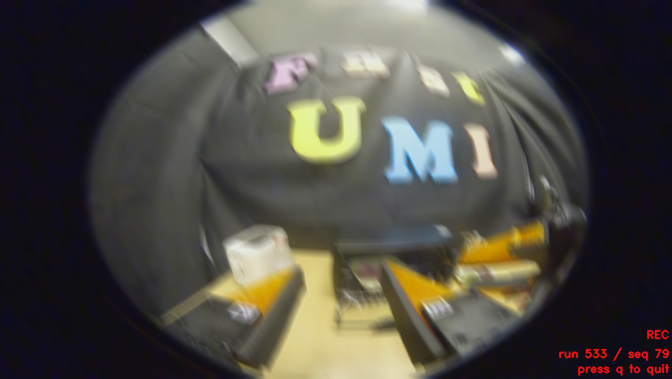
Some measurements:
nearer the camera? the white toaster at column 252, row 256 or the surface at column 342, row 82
white toaster at column 252, row 256

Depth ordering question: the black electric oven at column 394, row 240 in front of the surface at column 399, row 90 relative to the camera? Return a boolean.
True

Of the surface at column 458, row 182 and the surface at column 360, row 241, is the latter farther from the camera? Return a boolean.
False

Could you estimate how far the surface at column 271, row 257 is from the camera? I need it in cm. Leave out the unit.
45.4

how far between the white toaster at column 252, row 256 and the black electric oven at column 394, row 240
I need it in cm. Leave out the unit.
38.5

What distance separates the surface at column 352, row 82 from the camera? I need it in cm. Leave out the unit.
75.2

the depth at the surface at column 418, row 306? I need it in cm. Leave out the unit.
6.7

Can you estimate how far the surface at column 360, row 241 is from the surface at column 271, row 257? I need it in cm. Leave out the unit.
27.8

